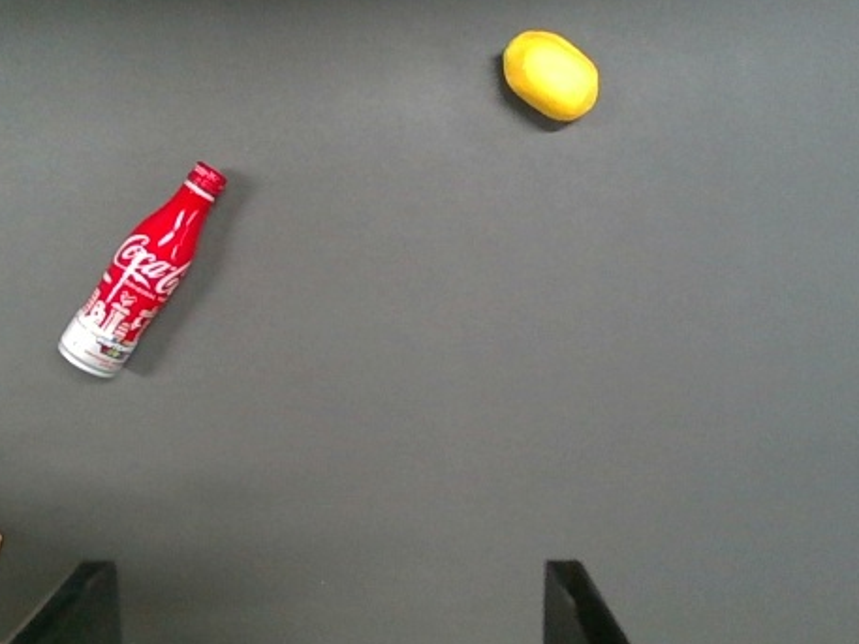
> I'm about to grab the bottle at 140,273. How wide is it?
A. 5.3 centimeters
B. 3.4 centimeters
A.
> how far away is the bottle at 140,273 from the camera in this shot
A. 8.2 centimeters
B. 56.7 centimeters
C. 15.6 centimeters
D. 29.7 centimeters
B.
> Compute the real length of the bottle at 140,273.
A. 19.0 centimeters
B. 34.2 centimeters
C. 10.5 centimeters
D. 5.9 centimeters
A.
